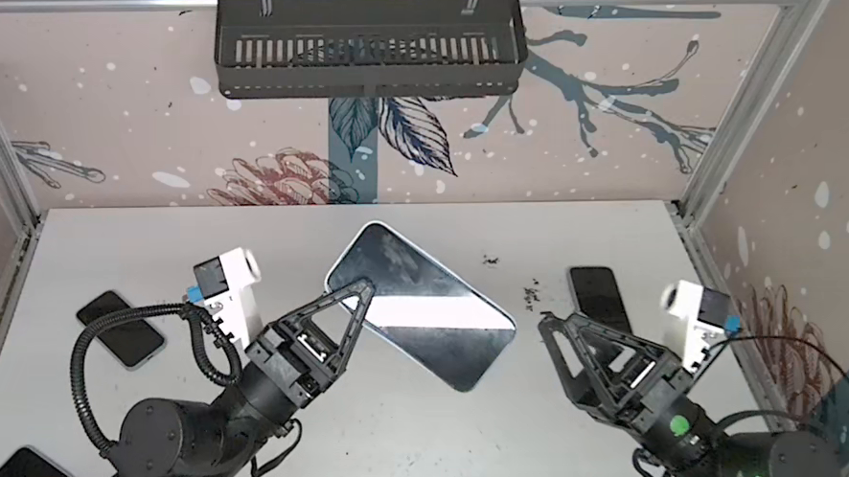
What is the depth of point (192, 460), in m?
0.511
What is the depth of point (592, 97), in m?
1.135
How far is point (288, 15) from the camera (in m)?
0.978
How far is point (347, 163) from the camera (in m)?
1.228
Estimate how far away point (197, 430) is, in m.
0.515
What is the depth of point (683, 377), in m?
0.554
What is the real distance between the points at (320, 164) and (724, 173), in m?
0.697
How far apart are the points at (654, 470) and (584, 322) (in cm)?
14.8
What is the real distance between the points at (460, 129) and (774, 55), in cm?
47.0
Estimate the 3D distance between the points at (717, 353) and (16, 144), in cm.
108.2
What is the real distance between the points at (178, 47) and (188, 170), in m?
0.251
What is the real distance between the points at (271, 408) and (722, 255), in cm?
100.5
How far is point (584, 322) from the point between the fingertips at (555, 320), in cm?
4.0
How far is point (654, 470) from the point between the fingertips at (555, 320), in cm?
15.2
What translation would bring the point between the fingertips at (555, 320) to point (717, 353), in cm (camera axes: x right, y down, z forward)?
14.8, 3.1, 1.1
